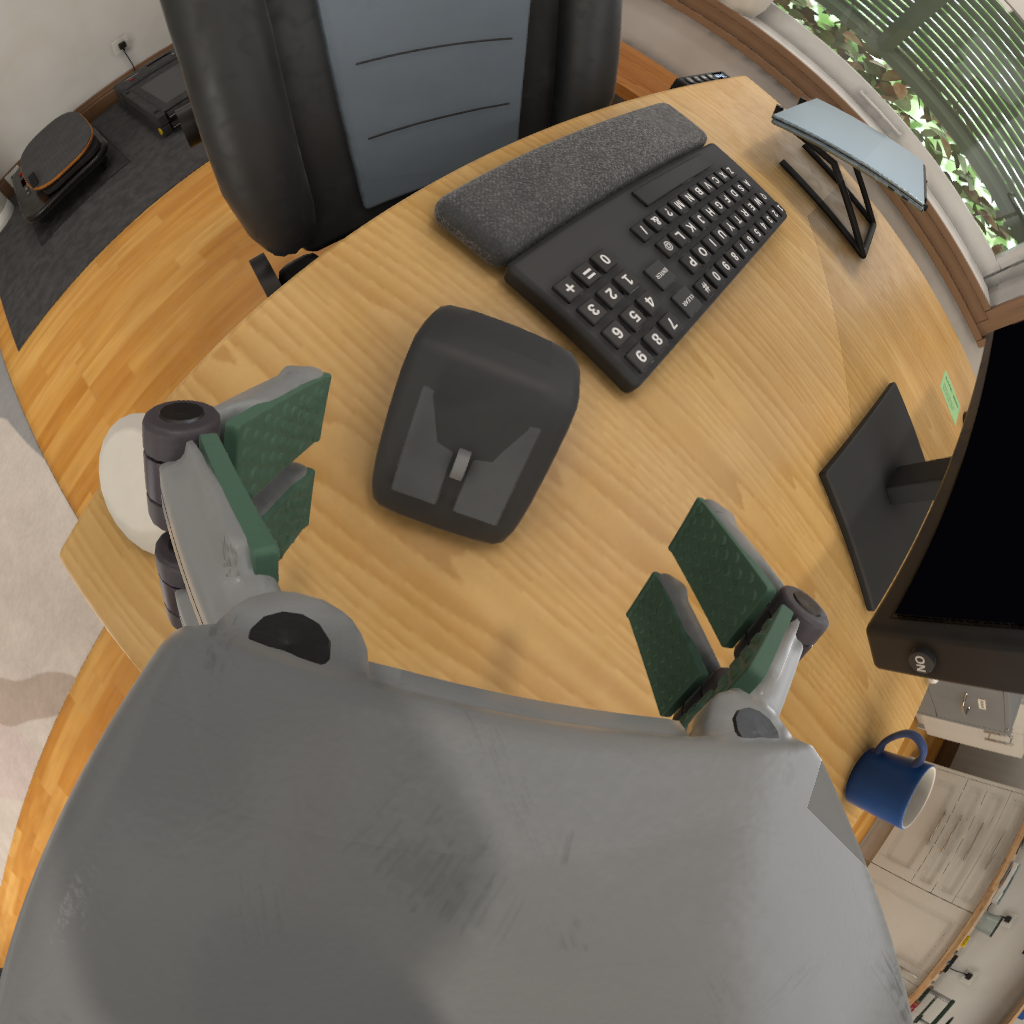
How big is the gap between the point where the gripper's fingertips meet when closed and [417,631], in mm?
155

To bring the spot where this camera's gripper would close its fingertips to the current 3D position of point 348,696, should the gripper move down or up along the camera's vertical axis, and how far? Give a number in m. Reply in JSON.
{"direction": "down", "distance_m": 0.016}

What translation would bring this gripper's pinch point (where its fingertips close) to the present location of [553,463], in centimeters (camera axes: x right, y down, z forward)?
(3.1, -3.1, 15.3)

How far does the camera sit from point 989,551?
0.131 m

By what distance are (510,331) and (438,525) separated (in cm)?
11.4

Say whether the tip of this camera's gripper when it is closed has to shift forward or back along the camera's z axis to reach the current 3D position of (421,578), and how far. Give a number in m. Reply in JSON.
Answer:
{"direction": "forward", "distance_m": 0.129}

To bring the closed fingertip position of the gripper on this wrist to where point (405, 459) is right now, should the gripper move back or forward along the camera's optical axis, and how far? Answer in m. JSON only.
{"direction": "forward", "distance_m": 0.081}

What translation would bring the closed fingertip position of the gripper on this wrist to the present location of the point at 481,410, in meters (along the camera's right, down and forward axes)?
(-0.010, -0.046, 0.066)

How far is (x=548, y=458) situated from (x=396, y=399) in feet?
0.258

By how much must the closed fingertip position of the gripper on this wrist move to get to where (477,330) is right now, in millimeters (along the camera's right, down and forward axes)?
(-13, -87, 69)

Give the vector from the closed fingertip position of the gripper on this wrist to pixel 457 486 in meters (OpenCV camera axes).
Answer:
(-0.023, -0.012, 0.091)

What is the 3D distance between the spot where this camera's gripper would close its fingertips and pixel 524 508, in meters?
0.102

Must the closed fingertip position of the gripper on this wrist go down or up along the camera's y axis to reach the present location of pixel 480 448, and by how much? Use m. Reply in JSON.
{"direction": "up", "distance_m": 0.029}

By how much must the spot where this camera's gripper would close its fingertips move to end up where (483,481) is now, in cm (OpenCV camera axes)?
(-1.0, -1.4, 8.7)

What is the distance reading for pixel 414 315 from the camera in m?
0.269

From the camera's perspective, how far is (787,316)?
353 millimetres

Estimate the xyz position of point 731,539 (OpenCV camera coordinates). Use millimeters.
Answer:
(58, 7, 106)

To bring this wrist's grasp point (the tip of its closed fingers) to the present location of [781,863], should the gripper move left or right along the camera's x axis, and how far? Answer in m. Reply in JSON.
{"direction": "right", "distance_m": 0.030}

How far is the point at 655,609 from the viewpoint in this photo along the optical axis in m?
0.131

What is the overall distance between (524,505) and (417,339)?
0.100m
